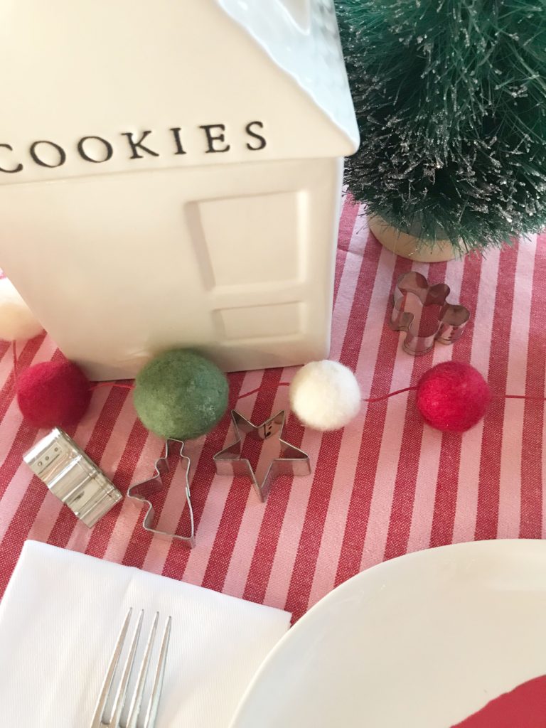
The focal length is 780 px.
Distance (the red felt pom pom seen at (53, 394), the white felt pom pom seen at (325, 395)) = 130mm
the white felt pom pom seen at (325, 395) aperture needed = 34mm
the red felt pom pom seen at (53, 394)_width = 36mm
lens-to-metal cookie cutter seen at (160, 485) distance = 368mm
true width of the gingerbread man cookie cutter seen at (426, 298) = 36mm
